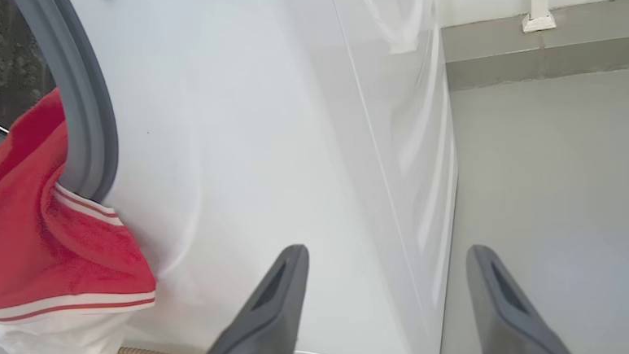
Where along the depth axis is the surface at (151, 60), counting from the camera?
approximately 22.5 cm

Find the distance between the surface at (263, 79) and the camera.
approximately 18.9 cm

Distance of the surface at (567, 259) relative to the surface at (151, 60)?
approximately 52.4 cm

